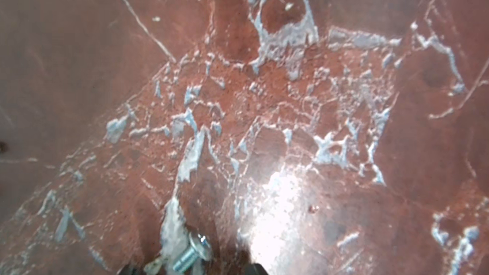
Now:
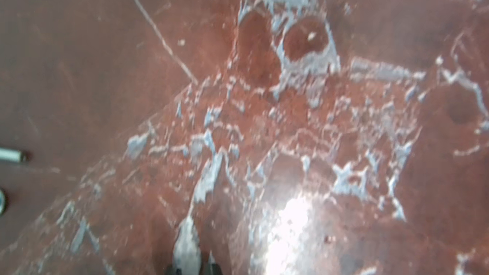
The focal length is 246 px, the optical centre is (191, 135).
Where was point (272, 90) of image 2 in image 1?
[252, 63]
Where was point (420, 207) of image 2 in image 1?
[398, 171]
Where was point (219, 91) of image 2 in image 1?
[198, 68]
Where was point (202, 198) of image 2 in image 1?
[186, 178]
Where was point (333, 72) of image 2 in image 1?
[311, 43]
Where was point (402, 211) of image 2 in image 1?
[381, 176]
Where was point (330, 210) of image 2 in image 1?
[313, 180]
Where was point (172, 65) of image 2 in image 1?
[148, 43]
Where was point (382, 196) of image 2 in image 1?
[362, 163]
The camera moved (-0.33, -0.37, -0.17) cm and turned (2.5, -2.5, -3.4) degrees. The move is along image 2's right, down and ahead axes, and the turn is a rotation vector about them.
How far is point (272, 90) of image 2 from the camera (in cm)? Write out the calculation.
Match in image 1: (252, 63)
Lens distortion: small, but non-square pixels can throw off triangulation
Depth ≈ 10.3 cm
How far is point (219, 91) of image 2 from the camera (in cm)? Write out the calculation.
Match in image 1: (198, 68)
Lens distortion: small, but non-square pixels can throw off triangulation
Depth ≈ 10.3 cm
